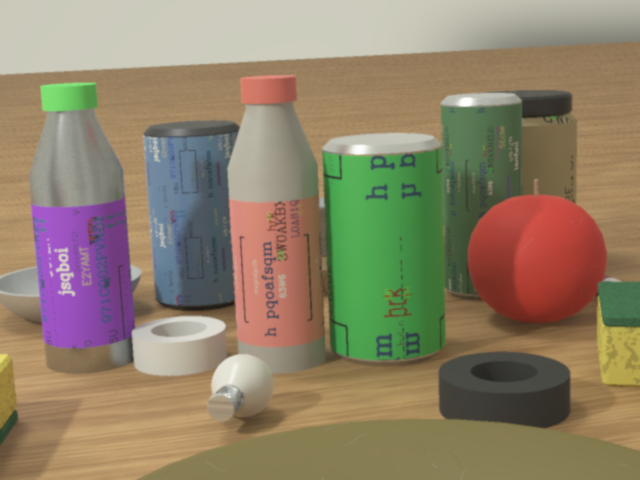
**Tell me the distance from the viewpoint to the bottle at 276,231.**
0.584 m.

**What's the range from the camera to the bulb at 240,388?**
0.516 m.

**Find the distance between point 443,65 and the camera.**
3.933 m.

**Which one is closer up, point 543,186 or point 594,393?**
Point 594,393.

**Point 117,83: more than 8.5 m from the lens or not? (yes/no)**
No.

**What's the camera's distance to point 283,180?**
0.579 m.

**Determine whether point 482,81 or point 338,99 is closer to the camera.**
Point 338,99.

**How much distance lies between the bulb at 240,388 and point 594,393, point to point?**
0.177 m.

